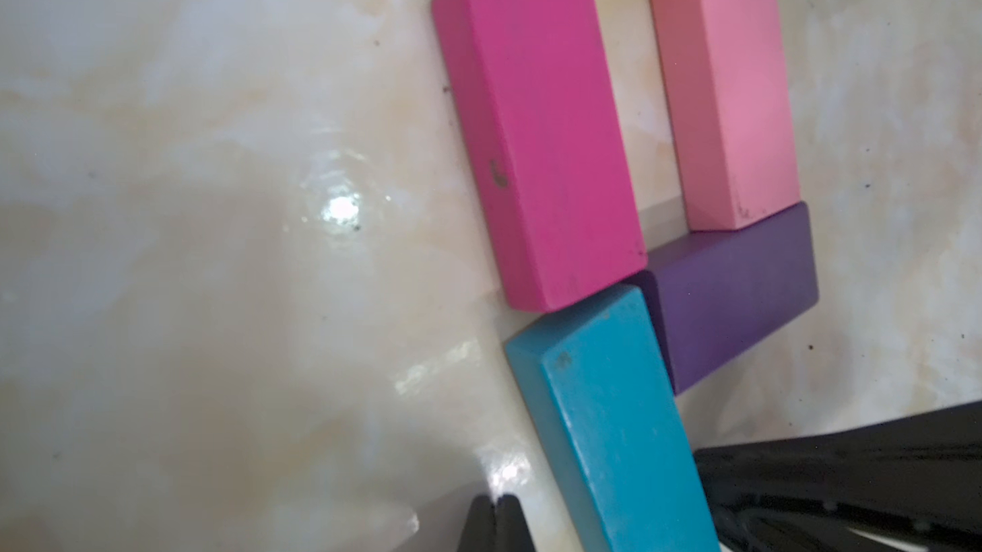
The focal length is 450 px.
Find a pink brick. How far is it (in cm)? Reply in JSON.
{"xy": [726, 89], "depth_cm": 10.6}
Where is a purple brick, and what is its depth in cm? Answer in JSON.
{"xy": [731, 299], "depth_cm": 10.9}
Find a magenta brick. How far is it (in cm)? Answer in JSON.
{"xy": [539, 132], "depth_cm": 8.3}
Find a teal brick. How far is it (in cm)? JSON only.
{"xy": [623, 473], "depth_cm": 9.3}
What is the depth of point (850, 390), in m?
0.166
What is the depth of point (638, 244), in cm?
9.6
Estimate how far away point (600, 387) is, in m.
0.090
